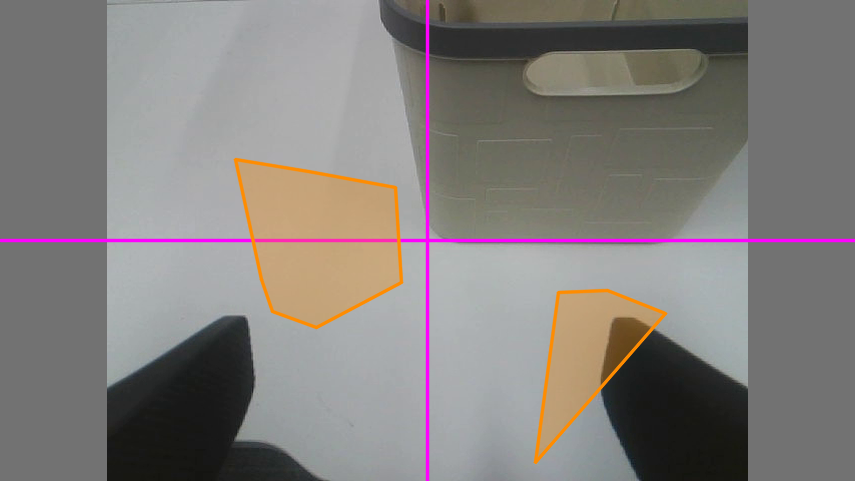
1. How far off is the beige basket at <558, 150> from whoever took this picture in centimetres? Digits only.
25.8
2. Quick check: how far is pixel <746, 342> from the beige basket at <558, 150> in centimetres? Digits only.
17.0
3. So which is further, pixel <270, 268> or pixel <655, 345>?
pixel <270, 268>
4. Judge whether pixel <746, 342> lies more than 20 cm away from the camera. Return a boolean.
True
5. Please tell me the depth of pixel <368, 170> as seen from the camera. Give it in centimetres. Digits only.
40.5
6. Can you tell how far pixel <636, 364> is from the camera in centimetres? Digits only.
10.5
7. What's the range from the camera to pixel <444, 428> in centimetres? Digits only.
28.3
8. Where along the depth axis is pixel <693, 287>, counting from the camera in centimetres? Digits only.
32.7
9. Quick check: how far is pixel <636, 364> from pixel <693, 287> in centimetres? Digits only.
25.7
